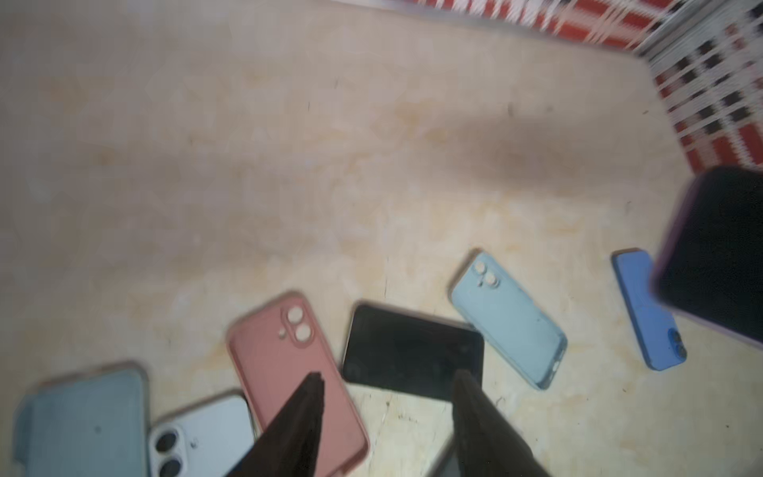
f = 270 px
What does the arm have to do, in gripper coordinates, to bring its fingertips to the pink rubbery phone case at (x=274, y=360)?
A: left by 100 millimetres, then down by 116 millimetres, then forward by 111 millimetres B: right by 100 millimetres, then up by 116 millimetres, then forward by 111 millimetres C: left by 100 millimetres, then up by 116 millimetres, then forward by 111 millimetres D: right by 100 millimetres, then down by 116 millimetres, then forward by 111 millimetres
A

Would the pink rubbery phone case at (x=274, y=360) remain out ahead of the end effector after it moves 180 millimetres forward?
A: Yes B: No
B

